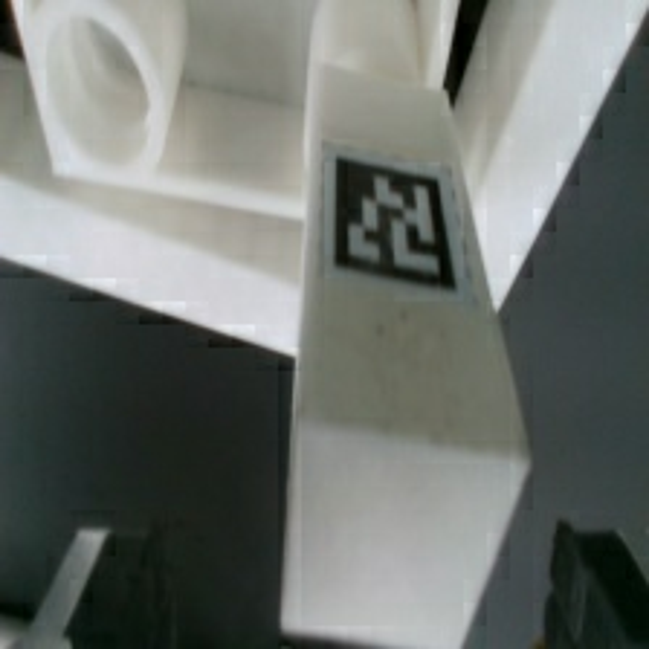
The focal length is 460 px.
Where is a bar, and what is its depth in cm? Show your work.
Location: (392, 320)
Edge pixels: (300, 354), (508, 365)
Apparent span = √((508 − 300)² + (365 − 354)²) = 208 px
Physical span ≈ 3.0 cm
Distance = focal length × physical span ÷ apparent span = 460 × 3.0 ÷ 208 = 6.6 cm
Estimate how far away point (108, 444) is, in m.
0.239
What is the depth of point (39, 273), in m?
0.184
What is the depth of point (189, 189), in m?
0.128
